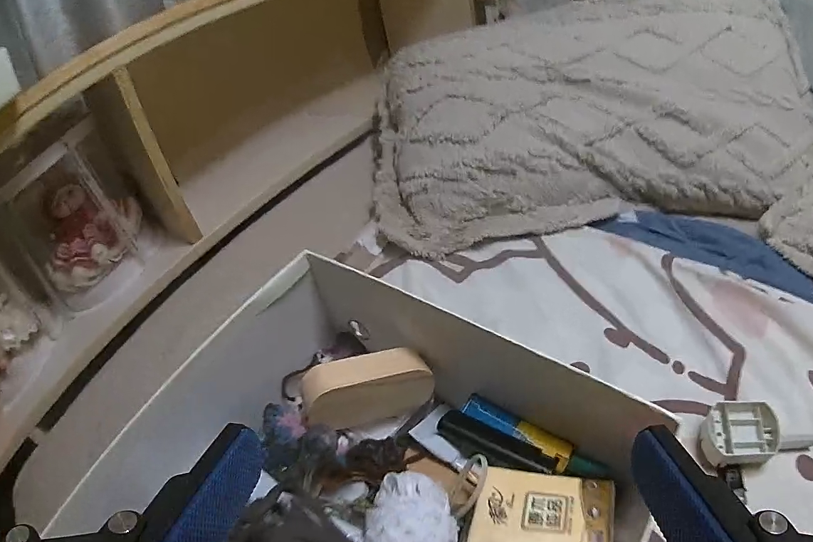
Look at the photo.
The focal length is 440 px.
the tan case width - 47 mm.
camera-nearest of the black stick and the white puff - The white puff.
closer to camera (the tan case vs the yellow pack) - The yellow pack.
